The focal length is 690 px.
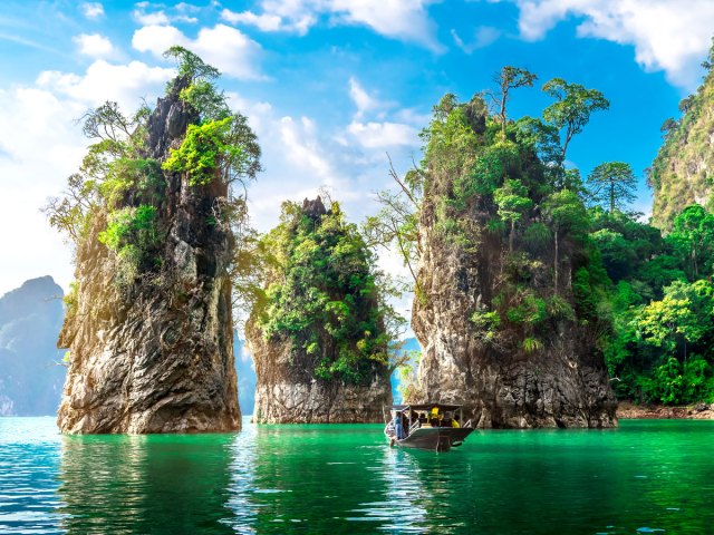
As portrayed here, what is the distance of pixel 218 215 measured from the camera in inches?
1742

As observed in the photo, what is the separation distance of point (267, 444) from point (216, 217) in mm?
17557

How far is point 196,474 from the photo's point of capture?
17.4 metres

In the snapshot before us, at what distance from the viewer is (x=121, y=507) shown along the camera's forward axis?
1184 centimetres

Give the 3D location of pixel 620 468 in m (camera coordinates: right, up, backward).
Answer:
(7.18, -5.48, -18.67)

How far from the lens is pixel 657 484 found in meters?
15.3

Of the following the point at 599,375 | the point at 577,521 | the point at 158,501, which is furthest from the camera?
the point at 599,375

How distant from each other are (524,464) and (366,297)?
48.3m

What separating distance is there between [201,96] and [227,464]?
32.4 meters

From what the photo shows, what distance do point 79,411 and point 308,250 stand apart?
31.2m

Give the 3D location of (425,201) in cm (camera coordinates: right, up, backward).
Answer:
(538, 521, -5378)

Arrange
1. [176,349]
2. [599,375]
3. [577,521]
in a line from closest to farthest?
[577,521], [176,349], [599,375]

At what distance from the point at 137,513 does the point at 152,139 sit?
38382mm

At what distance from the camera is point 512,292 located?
1934 inches

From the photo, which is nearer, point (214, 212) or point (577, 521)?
point (577, 521)

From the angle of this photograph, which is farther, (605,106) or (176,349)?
(605,106)

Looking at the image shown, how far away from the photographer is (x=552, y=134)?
55.5 m

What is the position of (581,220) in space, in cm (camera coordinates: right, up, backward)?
(1640, 346, -5003)

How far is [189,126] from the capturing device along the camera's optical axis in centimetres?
4375

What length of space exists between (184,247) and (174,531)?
3383 cm

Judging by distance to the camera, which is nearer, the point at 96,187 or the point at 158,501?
the point at 158,501

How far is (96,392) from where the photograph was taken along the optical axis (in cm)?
4012

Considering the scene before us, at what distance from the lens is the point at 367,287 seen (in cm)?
6725
